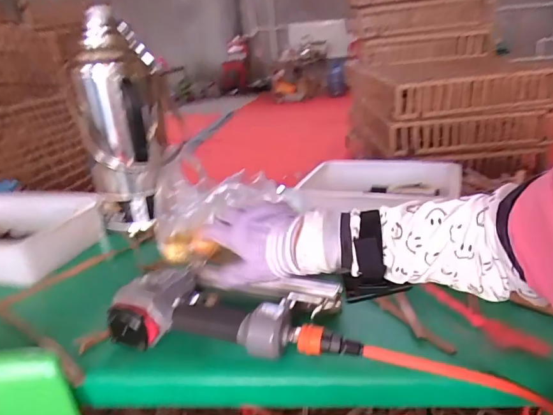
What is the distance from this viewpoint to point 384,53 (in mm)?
2040

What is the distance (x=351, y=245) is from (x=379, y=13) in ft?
5.871

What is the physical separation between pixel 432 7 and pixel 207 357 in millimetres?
1881

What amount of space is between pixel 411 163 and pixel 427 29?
139.5cm

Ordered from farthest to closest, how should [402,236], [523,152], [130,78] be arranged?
[523,152] > [130,78] > [402,236]

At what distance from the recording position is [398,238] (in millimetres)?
369

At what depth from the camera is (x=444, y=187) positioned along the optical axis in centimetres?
79.6

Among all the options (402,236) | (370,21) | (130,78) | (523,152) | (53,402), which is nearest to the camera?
(402,236)

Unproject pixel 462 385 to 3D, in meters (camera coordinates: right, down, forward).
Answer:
(0.181, 0.173, 0.391)

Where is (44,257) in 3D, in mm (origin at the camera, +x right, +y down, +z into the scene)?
(-353, 76, 649)

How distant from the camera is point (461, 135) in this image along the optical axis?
5.899 feet

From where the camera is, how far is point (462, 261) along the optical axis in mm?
350

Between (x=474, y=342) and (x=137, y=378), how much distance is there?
0.367 meters

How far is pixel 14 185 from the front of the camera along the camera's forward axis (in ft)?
3.576

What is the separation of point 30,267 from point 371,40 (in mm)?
1880

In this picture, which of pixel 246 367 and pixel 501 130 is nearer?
pixel 246 367

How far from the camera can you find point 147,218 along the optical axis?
0.782 metres

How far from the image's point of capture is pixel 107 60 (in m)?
0.712

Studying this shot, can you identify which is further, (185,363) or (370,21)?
(370,21)

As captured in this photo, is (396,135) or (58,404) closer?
(58,404)

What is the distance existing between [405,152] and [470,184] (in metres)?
0.894

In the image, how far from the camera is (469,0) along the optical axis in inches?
71.69

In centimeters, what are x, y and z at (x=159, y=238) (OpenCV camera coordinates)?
(-18.7, 5.0, 67.7)
